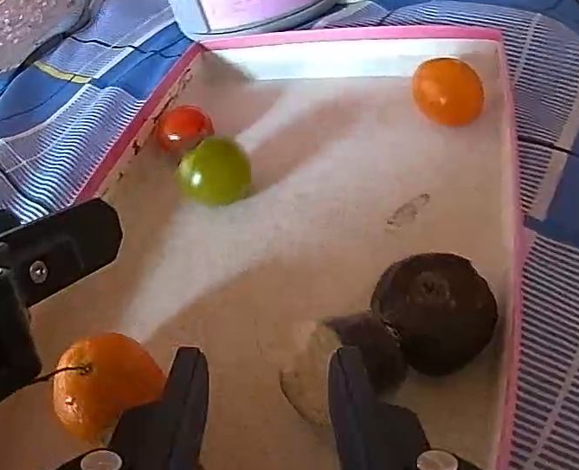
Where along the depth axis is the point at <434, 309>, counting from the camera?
Approximately 0.166 m

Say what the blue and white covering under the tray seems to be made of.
Woven fabric

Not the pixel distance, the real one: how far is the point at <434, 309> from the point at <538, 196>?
Approximately 0.095 m

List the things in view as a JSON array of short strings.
["black gripper", "pale tray with pink rim", "orange fruit at the top right", "orange fruit at the bottom left", "small red round item", "green round item", "dark round item", "dark item with a pale face", "blue and white cloth", "part of a pale container"]

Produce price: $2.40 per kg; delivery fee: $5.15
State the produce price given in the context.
The produce price is $2.40 per kg.

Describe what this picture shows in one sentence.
A black gripper reaches over a pale, pink-rimmed tray holding several round, colourful items, set on a patterned cloth.

